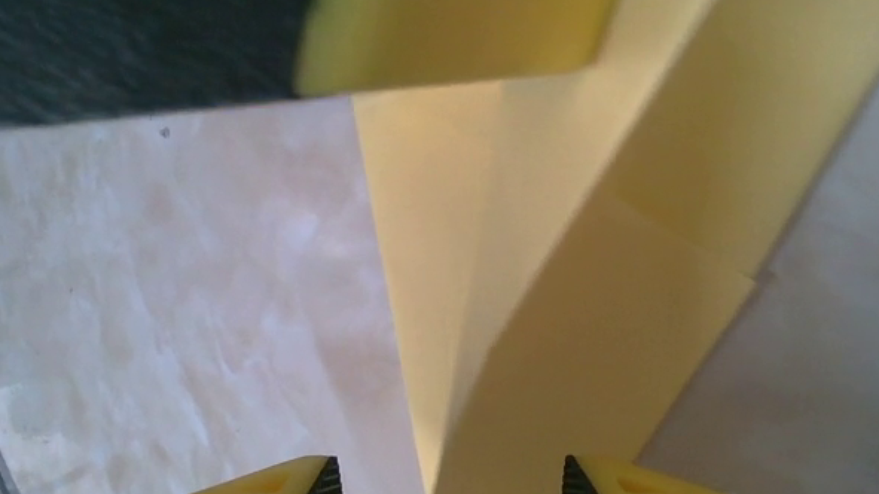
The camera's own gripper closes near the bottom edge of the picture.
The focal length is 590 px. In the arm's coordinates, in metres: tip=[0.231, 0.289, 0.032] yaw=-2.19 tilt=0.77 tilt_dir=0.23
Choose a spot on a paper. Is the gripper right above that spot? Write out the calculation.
Paper: at (598, 348)
Where the gripper would land: (521, 452)
Offset right in the image ≈ 0.016 m
Offset up in the image ≈ 0.021 m
Image right, in the arm's axes = (cos(yaw), sin(yaw)) = (cos(-2.19), sin(-2.19)) = (-0.580, -0.814)
Image up, in the arm's axes = (-sin(yaw), cos(yaw)) = (0.814, -0.580)
Move = offset right × image right + offset up × image up = 0.016 × (-0.580, -0.814) + 0.021 × (0.814, -0.580) = (0.008, -0.025) m
Target = tip + move = (0.231, 0.289) + (0.008, -0.025) = (0.239, 0.264) m
Length of the move = √(0.008² + (-0.025)²) = 0.026 m
Lined up (within 0.02 m)? 0.026 ≥ 0.02, so no
